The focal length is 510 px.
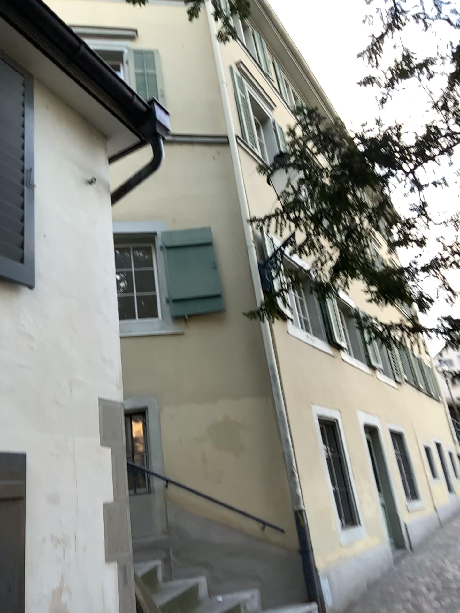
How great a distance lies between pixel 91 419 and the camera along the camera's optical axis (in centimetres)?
312

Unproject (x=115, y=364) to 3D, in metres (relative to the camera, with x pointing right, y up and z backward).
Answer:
(-0.78, -0.40, -3.44)

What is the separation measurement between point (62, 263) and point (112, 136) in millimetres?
1469

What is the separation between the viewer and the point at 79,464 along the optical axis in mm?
2916

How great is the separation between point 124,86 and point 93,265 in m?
1.51

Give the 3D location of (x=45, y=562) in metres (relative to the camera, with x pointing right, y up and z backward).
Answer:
(-0.91, -1.27, -2.52)

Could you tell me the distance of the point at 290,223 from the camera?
302 centimetres

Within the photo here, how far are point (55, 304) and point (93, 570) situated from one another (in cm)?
153

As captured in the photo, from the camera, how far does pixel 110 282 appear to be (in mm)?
3703

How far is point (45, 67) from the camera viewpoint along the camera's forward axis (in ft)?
11.8

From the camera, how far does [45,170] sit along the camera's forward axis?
3463 mm

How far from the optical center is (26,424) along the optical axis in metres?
2.68

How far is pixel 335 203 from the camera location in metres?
3.09

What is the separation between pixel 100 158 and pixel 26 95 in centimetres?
83

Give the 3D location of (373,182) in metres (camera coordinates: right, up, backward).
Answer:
(0.88, 0.76, -3.15)

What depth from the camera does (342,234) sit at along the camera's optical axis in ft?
10.2

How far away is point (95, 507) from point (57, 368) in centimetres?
83
